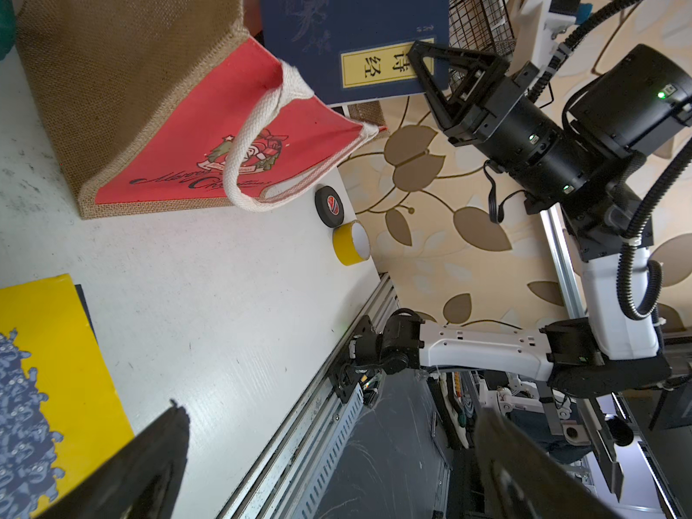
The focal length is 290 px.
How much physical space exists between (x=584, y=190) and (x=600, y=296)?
0.123 meters

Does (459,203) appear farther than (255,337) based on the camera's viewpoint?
Yes

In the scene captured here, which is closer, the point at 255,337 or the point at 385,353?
the point at 255,337

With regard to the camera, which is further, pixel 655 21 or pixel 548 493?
pixel 655 21

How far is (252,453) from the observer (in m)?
0.360

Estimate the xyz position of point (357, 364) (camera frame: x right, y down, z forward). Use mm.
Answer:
(20, 190, 560)

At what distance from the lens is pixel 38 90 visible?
0.252 metres

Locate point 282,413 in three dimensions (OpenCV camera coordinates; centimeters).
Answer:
(-9.2, 20.8, 41.3)

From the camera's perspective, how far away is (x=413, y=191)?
2.519 feet

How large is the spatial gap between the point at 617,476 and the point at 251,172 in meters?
0.928

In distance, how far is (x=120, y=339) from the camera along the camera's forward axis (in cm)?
27.0

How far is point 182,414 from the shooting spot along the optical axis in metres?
0.089

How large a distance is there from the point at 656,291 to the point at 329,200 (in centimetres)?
51.0

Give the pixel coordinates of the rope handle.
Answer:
(292, 83)

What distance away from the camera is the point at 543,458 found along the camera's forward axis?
0.239 feet

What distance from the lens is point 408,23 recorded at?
0.999 ft

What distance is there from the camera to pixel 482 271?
2.504 ft

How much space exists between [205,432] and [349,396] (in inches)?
11.04
